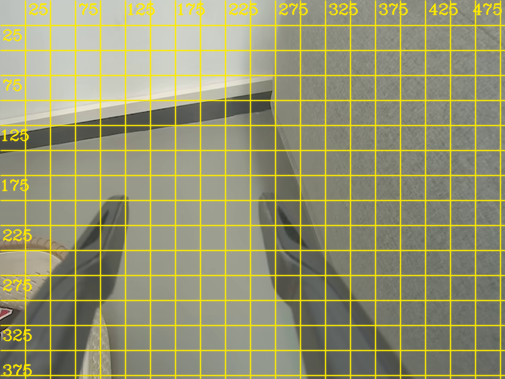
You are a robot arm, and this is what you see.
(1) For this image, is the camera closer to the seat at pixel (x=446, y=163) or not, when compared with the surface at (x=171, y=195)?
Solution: Yes.
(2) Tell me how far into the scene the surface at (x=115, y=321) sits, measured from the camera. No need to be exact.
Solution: 0.39 meters.
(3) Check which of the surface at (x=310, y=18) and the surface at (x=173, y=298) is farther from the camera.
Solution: The surface at (x=173, y=298).
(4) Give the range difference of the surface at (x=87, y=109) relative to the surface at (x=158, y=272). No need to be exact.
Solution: 0.09 meters.
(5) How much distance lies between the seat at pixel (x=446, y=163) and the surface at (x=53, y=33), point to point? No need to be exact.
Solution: 0.50 meters.
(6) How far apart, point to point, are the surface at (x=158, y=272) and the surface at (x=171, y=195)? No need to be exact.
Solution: 0.13 meters.
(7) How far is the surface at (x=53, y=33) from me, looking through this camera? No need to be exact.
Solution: 0.44 meters.
